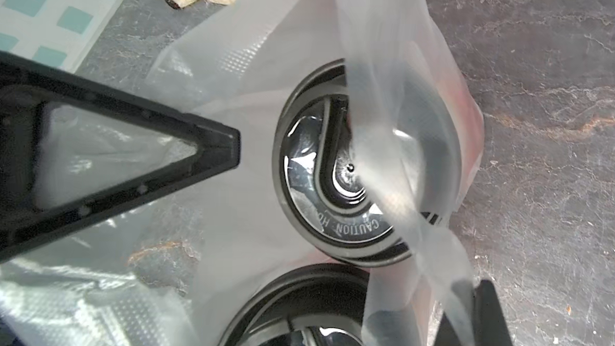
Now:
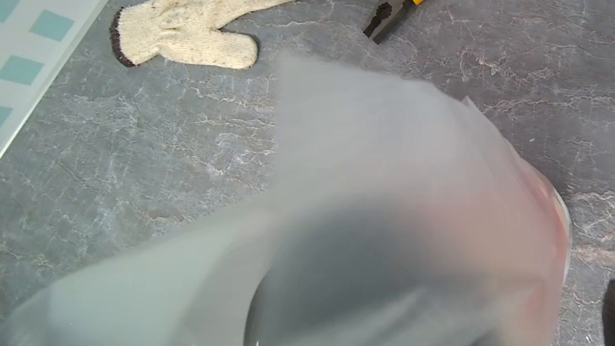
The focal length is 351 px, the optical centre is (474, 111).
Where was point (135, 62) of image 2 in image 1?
[181, 5]
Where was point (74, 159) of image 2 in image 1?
[131, 86]
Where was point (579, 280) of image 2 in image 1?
[549, 153]
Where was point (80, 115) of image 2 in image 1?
[134, 51]
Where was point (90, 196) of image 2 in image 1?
hidden
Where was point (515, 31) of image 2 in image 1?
out of view
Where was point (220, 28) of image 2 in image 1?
out of view
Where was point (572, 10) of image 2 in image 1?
out of view
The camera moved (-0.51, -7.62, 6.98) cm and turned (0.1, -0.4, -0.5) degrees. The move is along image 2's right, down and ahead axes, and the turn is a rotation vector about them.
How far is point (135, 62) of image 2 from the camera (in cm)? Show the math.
Match in image 1: (181, 5)
Lens distortion: small, but non-square pixels can throw off triangulation
Depth by eye ≈ 36.6 cm
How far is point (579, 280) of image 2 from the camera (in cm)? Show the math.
Match in image 1: (549, 153)
Lens distortion: small, but non-square pixels can throw off triangulation
Depth by eye ≈ 25.2 cm
